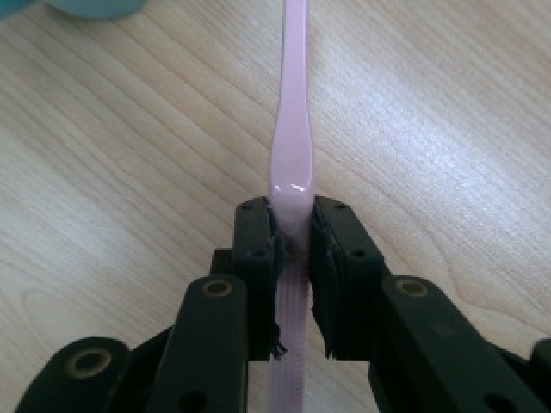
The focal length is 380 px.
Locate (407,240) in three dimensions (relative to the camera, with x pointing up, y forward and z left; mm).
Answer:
(-13, 152, -52)

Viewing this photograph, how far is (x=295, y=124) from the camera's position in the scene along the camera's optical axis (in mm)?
107

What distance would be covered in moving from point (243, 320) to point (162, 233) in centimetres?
10.6

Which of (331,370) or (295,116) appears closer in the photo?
(295,116)

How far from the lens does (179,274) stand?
0.161 m

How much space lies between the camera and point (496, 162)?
0.146m

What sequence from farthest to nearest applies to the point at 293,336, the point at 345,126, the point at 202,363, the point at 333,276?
the point at 345,126
the point at 293,336
the point at 333,276
the point at 202,363

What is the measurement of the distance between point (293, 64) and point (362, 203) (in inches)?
2.49

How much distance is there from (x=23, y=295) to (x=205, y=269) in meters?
0.089

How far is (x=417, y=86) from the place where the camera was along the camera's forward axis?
5.75 inches

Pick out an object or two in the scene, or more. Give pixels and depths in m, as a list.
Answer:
- pink toothbrush [291, 129]: 0.106 m

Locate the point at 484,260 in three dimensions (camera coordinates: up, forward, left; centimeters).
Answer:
(-2.1, 15.0, -8.2)

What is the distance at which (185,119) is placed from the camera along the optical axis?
0.506ft

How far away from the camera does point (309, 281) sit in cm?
10.3

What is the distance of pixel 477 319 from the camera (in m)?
0.152

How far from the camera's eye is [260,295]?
7.7 cm

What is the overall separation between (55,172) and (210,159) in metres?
0.071

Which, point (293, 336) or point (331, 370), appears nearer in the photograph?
point (293, 336)
